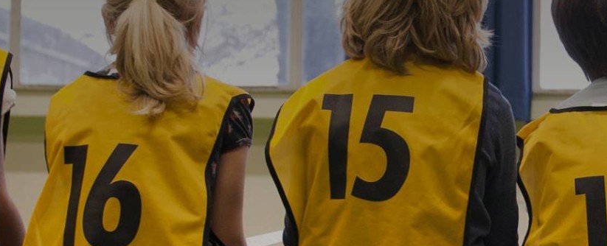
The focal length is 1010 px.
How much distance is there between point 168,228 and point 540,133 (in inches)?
25.6

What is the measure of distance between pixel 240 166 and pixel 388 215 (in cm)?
31

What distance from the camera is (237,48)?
6.55m

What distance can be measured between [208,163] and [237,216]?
13cm

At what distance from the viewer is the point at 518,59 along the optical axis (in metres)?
5.69

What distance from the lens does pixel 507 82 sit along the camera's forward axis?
5.66 metres

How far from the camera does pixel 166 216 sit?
5.66 feet

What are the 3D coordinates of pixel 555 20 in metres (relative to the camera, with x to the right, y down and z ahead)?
(0.48, -0.19, 1.88)

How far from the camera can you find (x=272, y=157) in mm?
1719

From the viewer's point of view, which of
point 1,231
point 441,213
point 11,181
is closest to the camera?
point 441,213

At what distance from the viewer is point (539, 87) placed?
6.07m

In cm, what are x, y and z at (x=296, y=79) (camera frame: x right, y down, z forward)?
(-4, -27, 634)

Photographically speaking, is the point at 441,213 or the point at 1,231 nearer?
the point at 441,213

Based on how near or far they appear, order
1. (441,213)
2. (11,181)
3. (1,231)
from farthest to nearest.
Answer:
(11,181)
(1,231)
(441,213)

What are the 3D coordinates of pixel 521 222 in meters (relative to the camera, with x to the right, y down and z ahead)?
(1.26, 0.58, 5.77)

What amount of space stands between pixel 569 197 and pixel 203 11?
764 millimetres

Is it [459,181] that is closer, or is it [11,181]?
[459,181]

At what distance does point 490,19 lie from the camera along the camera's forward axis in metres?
5.78

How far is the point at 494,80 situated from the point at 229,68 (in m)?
1.75

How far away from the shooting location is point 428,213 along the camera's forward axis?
1.65 meters

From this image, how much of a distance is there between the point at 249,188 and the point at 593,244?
15.0ft

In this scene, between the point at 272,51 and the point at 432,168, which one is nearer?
the point at 432,168

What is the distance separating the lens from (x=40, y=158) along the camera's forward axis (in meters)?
6.43
